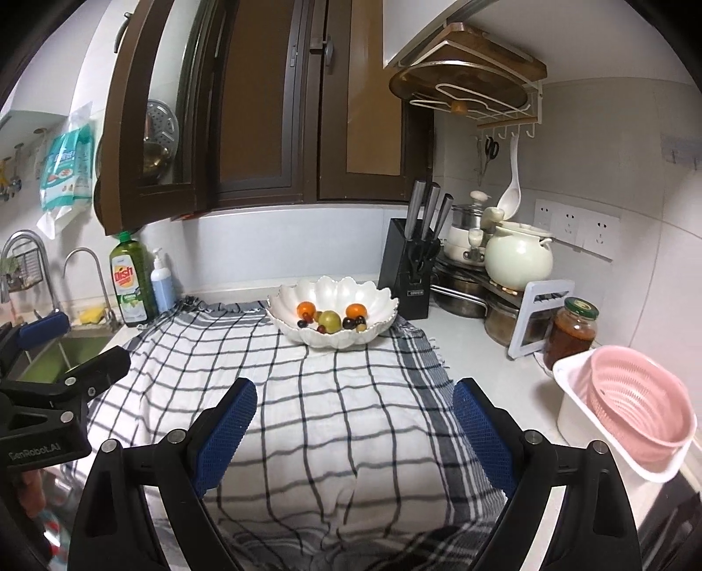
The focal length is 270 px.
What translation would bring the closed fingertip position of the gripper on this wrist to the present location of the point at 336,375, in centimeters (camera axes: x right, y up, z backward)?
(-3.3, -8.9, -32.3)

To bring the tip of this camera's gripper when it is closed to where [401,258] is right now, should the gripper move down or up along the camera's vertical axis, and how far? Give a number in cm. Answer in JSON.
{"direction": "up", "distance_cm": 13.2}

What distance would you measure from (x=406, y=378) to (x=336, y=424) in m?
0.156

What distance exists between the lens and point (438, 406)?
381mm

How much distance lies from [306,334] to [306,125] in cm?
57.4

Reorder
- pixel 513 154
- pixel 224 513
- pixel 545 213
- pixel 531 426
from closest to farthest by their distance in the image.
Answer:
pixel 224 513 → pixel 531 426 → pixel 513 154 → pixel 545 213

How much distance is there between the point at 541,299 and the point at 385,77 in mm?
763

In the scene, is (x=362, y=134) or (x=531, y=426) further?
(x=362, y=134)

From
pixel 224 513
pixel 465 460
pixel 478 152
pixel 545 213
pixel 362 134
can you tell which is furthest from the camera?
pixel 362 134

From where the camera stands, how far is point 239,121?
2.108 ft

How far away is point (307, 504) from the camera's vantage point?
23.5 cm

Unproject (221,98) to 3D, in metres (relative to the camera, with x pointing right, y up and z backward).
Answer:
(-0.416, 0.635, -0.588)

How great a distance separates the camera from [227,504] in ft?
0.712

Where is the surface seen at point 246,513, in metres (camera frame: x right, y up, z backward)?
(-0.121, -0.235, -0.215)

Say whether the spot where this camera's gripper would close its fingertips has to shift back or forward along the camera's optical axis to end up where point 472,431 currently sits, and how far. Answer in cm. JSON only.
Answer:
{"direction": "back", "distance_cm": 4.0}

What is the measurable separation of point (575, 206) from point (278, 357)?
0.726 meters

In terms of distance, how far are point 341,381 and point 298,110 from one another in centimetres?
76.5

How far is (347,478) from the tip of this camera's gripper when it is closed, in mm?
218

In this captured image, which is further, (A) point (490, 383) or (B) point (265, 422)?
(A) point (490, 383)

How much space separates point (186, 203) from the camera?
0.530m

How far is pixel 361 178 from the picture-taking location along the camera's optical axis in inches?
28.76

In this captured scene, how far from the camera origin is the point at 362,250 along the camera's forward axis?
75.3 centimetres

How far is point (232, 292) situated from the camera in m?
0.690

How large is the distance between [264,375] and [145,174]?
544 mm

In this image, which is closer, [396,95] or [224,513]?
[224,513]

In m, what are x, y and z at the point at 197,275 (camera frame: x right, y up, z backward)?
(-0.439, 0.075, -0.661)

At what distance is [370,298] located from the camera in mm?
664
